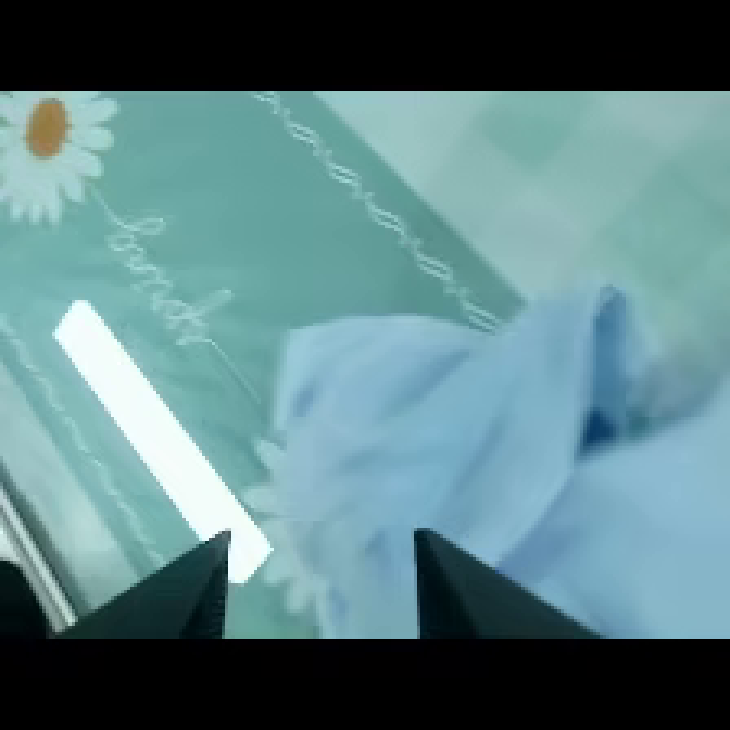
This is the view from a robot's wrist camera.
[INFO] the surface at 145,262 range from camera (meters): 0.442
[INFO] point-to-point distance the surface at 145,262–the surface at 112,278 (meters): 0.029
[INFO] the surface at 112,278 depth (from camera) (meters): 0.457
[INFO] which farther the surface at 493,272 or the surface at 206,265: surface at 206,265
[INFO] camera depth of the surface at 161,360 (meters): 0.435
[INFO] the surface at 151,425 range from camera (meters): 0.440
[INFO] the surface at 145,382 → the surface at 161,360 length (meters): 0.019
[INFO] the surface at 145,382 z-depth (meters): 0.443
